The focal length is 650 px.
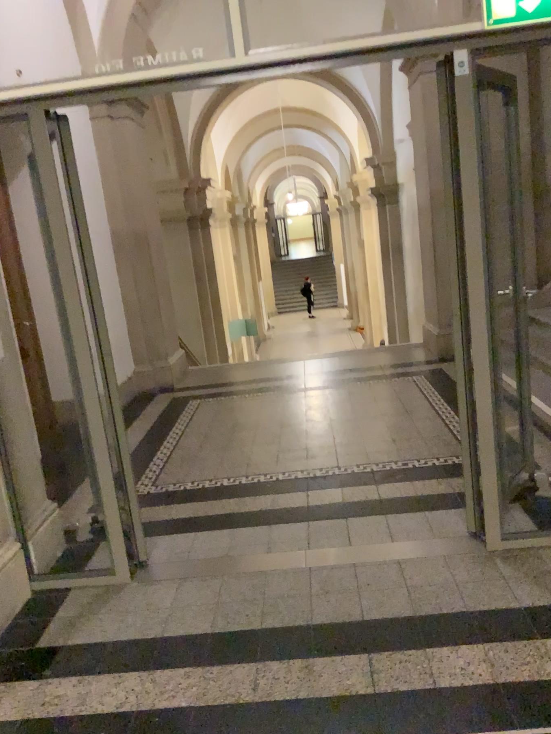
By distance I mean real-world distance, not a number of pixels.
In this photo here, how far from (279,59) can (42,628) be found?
2.50 metres

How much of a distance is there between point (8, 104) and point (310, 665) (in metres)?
2.43

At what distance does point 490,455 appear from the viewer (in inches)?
115

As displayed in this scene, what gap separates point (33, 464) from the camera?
328cm

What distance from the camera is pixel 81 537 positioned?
11.4 ft

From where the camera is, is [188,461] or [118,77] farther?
[188,461]

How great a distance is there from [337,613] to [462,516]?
0.94 metres

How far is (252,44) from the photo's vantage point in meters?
2.53

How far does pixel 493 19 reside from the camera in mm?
2405

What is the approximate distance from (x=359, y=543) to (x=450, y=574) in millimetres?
496

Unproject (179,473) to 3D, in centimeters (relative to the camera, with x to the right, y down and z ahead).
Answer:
(-63, 70, 425)

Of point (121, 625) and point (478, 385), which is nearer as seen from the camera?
point (121, 625)

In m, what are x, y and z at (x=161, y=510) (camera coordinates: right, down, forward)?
(-0.65, 0.82, 3.70)

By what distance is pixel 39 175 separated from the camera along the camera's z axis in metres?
2.67

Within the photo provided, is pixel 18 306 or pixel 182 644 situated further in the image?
pixel 18 306

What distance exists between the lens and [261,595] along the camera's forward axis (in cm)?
277

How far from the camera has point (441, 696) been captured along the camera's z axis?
82.1 inches

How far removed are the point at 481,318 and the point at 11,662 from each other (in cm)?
237

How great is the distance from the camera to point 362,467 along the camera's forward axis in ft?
13.3

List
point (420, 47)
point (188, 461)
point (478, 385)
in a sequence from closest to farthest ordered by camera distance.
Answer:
point (420, 47)
point (478, 385)
point (188, 461)

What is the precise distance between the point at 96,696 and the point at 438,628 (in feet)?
4.07

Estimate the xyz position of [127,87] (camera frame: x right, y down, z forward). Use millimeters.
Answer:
(-594, -1126, 2577)

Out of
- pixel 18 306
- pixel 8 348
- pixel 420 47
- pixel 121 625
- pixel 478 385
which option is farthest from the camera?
pixel 18 306
